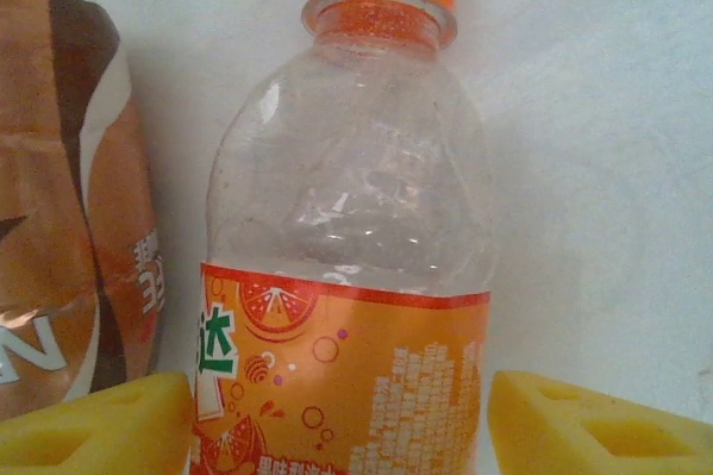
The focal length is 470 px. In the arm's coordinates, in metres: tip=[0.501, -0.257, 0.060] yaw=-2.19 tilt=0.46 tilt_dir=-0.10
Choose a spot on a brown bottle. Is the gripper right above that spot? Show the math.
Brown bottle: pixel (47, 198)
Where the gripper would land: (340, 394)
Offset right in the image ≈ -0.056 m
Offset up in the image ≈ 0.040 m
Image right, in the arm's axes = (cos(yaw), sin(yaw)) = (cos(-2.19), sin(-2.19)) = (-0.580, -0.814)
Image up, in the arm's axes = (-sin(yaw), cos(yaw)) = (0.814, -0.580)
Move = offset right × image right + offset up × image up = -0.056 × (-0.580, -0.814) + 0.040 × (0.814, -0.580) = (0.065, 0.022) m
Target = tip + move = (0.501, -0.257) + (0.065, 0.022) = (0.566, -0.235) m
Length of the move = √(0.065² + 0.022²) = 0.069 m
Lined up (within 0.02 m)? 0.069 ≥ 0.02, so no
